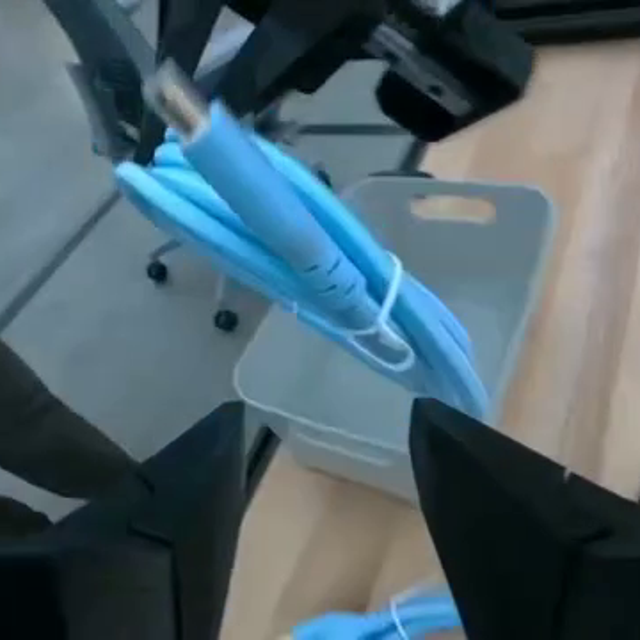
How far left or right should I steer the arm to line up with the pale grey bin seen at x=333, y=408? Answer in cm. Return JSON. Use signs: + is right.

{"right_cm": 3.1}

How far to go forward till I'm level with the pale grey bin? Answer in cm. Return JSON.

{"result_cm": 25.4}

